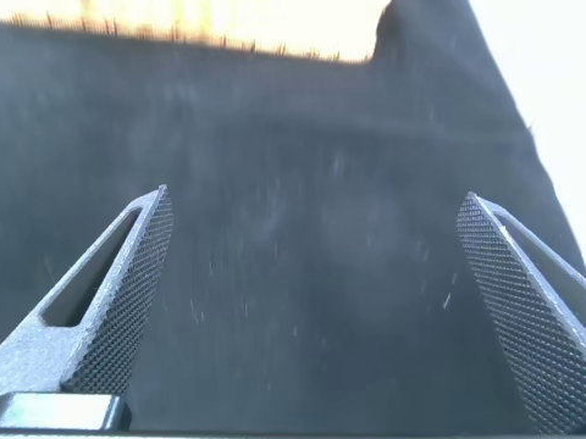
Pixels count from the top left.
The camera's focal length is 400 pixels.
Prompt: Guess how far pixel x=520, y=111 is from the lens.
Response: 39.9 cm

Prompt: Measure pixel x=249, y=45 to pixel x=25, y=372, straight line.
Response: 39.2 cm

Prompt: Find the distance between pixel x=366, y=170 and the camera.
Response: 32.9 cm

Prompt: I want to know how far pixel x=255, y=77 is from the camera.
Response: 38.0 cm

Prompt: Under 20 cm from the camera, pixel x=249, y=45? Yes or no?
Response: no

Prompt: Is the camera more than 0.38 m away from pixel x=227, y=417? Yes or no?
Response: no

